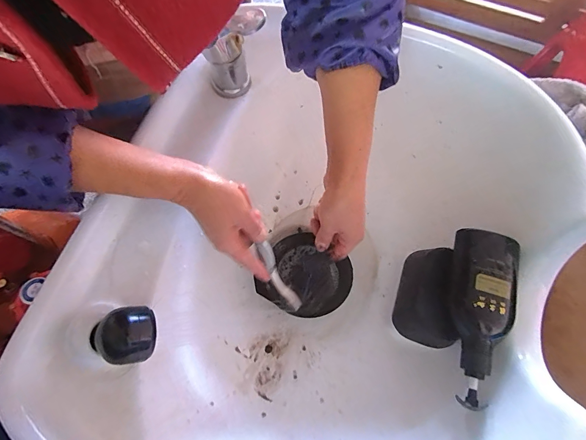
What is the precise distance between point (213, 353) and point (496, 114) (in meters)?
0.484

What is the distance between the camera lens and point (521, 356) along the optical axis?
0.382 meters

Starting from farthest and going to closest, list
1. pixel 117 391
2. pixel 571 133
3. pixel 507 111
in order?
pixel 507 111, pixel 571 133, pixel 117 391

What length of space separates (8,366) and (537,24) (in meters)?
1.574

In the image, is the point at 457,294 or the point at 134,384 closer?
the point at 134,384

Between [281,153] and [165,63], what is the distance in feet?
1.111

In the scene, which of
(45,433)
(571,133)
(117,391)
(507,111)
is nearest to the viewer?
(45,433)

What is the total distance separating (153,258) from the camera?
0.369 meters

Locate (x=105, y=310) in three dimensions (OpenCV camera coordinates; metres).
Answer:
(-0.190, 0.092, 0.341)

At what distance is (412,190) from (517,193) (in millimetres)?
146

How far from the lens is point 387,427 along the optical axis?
40.9 centimetres

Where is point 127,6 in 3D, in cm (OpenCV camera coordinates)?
(-8.7, -11.1, 17.6)

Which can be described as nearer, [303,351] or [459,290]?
[459,290]

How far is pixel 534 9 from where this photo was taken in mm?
1095

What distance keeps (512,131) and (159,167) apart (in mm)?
421

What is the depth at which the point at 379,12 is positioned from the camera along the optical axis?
0.931 ft

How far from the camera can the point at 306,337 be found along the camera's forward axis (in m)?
0.493

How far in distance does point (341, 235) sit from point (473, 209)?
0.214 meters

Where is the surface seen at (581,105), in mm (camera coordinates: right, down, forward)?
(416, -165, 486)

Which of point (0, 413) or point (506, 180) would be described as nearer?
point (0, 413)

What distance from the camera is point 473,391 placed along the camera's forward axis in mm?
367

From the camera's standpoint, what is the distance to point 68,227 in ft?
2.067

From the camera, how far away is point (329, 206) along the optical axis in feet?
1.180
